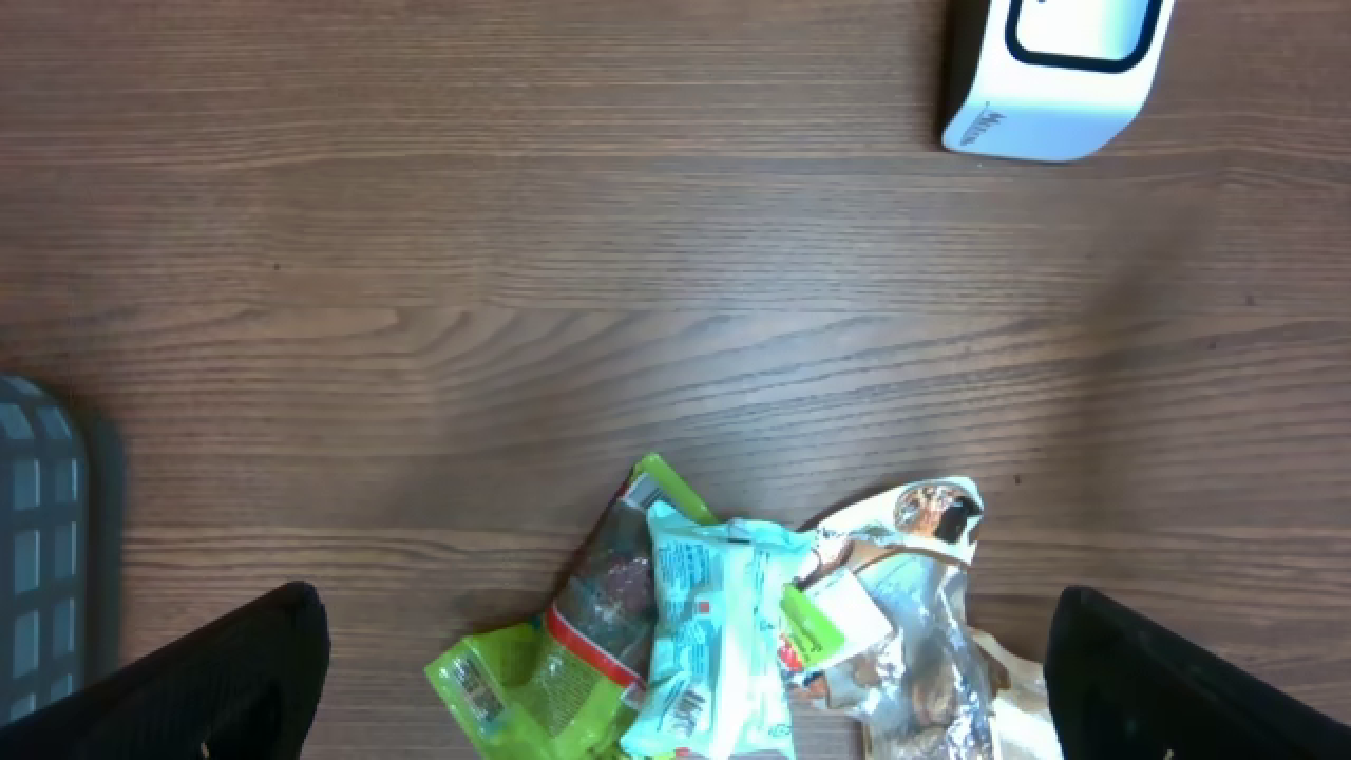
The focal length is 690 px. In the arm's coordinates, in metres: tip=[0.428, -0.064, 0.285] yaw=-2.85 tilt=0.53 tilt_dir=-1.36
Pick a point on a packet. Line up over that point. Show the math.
Packet: at (537, 682)
Where the gripper would land: (654, 479)
Offset right in the image ≈ -0.057 m
Offset up in the image ≈ -0.097 m
Image right, in the arm's axes = (cos(yaw), sin(yaw)) = (cos(-2.85), sin(-2.85)) = (-0.958, -0.287)
Image up, in the arm's axes = (-sin(yaw), cos(yaw)) = (0.287, -0.958)
Move = offset right × image right + offset up × image up = -0.057 × (-0.958, -0.287) + (-0.097) × (0.287, -0.958) = (0.027, 0.109) m
Goal = tip + move = (0.428, -0.064) + (0.027, 0.109) = (0.455, 0.045) m
Length of the move = √(0.027² + 0.109²) = 0.112 m
Lined up before moving (within 0.02 m)? 0.112 ≥ 0.02, so no
